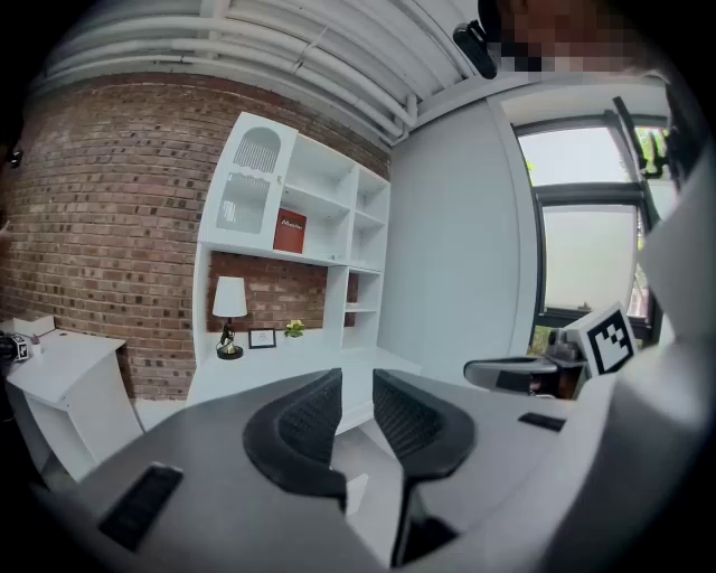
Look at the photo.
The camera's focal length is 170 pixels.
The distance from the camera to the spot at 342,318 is 95.0 centimetres.
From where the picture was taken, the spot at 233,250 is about 69.3 centimetres away.
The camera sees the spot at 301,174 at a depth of 95.7 centimetres.
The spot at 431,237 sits 119.2 centimetres from the camera.
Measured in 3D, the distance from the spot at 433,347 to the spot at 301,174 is 149.6 centimetres.
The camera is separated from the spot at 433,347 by 111.6 centimetres.
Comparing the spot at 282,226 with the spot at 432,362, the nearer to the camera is the spot at 282,226.
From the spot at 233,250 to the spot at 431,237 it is 126.8 centimetres.
